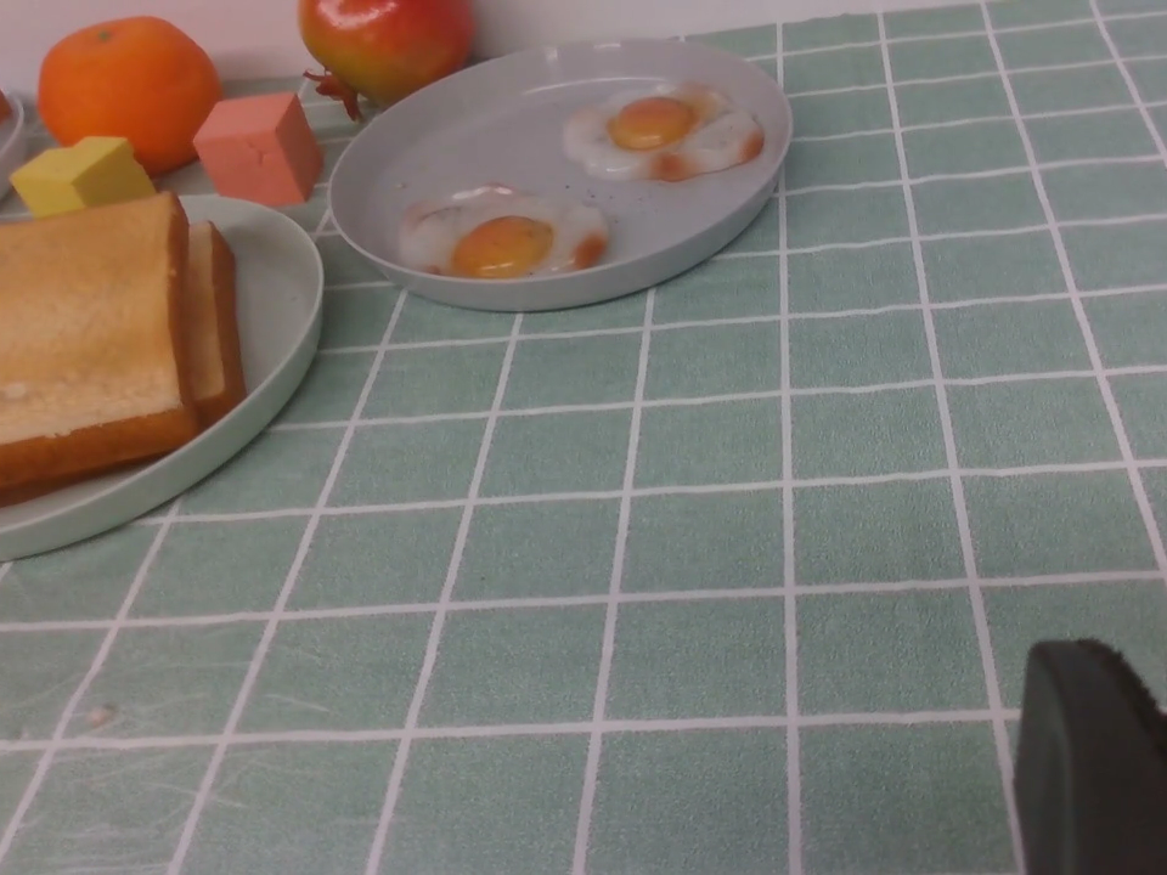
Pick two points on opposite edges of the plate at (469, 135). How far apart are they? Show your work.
Real size: about 18.4 cm
Opposite edges: (331, 212), (789, 141)
Apparent size = sqrt((789 - 331)^2 + (212 - 141)^2) = 463 px
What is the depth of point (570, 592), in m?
0.304
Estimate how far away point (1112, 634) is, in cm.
27.1
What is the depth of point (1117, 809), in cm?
8.4
